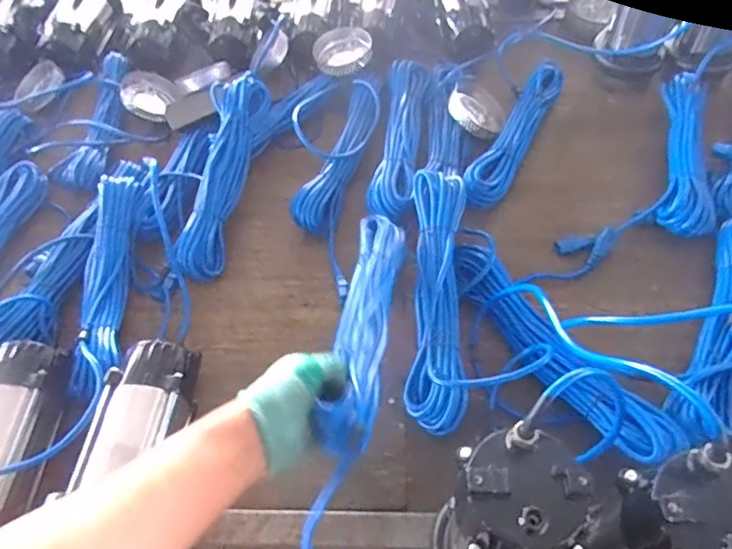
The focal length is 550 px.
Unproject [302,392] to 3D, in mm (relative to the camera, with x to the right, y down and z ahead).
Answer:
(-54, 100, 467)

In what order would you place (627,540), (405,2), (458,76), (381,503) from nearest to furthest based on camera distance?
(627,540) < (381,503) < (458,76) < (405,2)

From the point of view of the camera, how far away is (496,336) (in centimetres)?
69.2

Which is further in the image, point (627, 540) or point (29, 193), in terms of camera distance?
point (29, 193)

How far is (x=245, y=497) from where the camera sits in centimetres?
67.5

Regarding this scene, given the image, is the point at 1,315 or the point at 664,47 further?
the point at 664,47

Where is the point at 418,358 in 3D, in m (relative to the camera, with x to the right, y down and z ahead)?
(0.063, 0.102, 0.666)

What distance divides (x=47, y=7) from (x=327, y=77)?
0.634m

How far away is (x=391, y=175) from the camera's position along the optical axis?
0.832 m

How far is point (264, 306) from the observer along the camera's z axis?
0.760 m

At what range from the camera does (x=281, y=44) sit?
1.008 meters

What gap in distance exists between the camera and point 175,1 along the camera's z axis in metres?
1.134

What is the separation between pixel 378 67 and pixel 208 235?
0.433 meters

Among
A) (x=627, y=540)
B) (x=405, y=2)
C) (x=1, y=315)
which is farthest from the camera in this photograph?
(x=405, y=2)

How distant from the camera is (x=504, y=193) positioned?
83.0 centimetres

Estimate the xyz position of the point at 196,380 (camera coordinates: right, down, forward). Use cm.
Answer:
(-20.9, 13.0, 67.6)

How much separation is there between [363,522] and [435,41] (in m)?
0.948

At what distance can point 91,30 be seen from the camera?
3.638 feet

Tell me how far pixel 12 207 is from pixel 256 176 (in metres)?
0.385

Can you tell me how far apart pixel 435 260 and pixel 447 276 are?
28mm

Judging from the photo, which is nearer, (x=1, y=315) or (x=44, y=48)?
(x=1, y=315)

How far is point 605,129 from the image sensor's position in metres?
0.957

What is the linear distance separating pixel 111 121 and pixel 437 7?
26.61 inches
